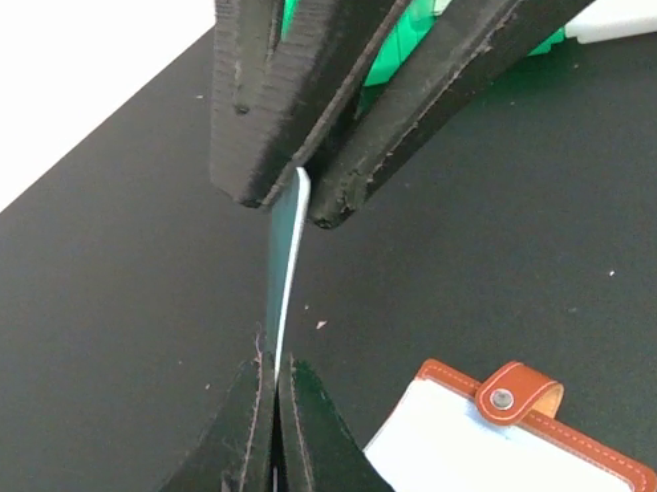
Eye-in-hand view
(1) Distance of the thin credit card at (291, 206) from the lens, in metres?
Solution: roughly 0.089 m
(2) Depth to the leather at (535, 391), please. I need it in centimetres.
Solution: roughly 22.5 cm
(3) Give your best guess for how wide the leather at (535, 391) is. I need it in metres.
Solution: roughly 0.033 m
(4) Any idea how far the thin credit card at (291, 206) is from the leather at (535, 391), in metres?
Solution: roughly 0.194 m
